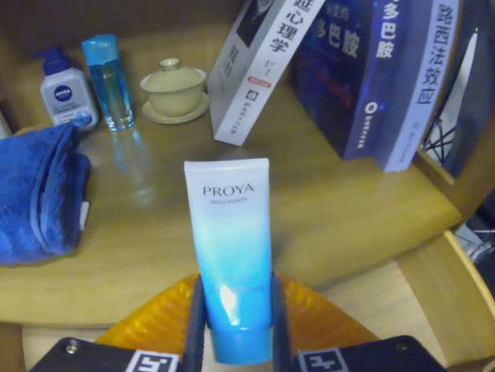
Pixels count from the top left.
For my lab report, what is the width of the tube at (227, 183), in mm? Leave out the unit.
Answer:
33
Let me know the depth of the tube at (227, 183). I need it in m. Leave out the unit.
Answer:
0.123
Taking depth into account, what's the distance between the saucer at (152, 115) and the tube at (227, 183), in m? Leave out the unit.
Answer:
0.252
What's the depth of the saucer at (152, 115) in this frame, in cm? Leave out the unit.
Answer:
33.8
